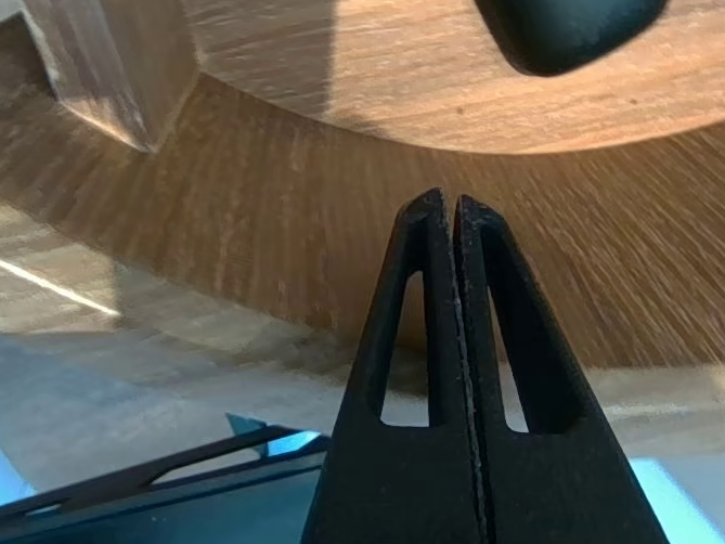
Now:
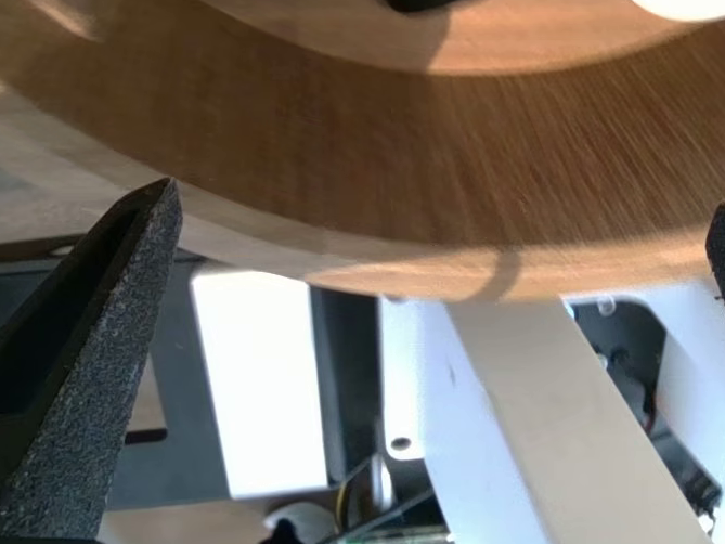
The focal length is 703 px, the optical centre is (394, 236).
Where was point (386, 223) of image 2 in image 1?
[610, 344]
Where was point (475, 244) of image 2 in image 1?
out of view
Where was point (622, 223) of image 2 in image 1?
out of view
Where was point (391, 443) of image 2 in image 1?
out of view
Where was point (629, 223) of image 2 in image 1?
out of view
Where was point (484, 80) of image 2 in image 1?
[656, 144]
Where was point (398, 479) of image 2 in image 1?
out of view
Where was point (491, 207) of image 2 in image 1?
out of view
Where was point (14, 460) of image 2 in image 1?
on the gripper
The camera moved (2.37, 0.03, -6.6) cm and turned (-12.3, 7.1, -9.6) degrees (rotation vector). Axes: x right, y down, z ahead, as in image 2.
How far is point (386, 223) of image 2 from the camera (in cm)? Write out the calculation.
Match in image 1: (610, 344)
Lens distortion: small
Corrected for the turn = (610, 344) rotated by (12.3, -7.1, 9.6) degrees = (508, 218)
Disparity in x = 508 - 386 = 122 px
Pixels from centre = 508 - 394 = 114 px
Depth = (focal length * move right - pixels from centre * move ahead) / disparity = (703 * 2.37 - 114 * (-6.6)) / 122 = (1666.11 - (-752.4)) / 122 = 2418.51 / 122 = 19.8 cm
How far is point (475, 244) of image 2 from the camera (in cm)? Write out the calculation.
Match in image 1: out of view, so can't triangulate
Depth by eye: about 19.8 cm
